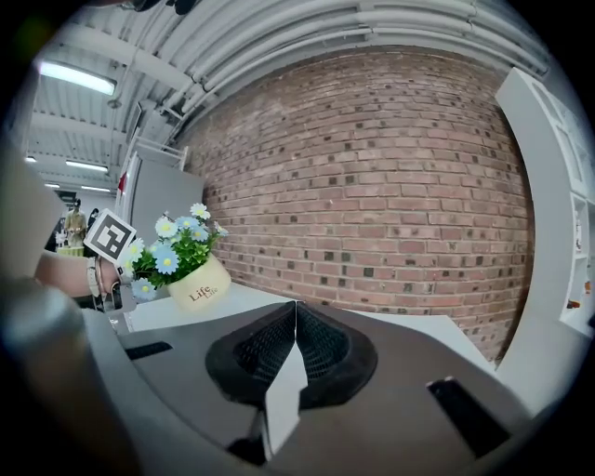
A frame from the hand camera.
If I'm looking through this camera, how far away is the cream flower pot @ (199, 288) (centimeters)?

Roughly 19 cm

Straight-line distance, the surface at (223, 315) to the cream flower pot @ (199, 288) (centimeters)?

Roughly 40 cm

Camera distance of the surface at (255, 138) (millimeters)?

Roughly 834 mm

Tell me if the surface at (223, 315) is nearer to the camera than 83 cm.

Yes

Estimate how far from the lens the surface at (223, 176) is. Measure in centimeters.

Roughly 96 cm

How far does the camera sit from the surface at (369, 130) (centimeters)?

Roughly 55 cm

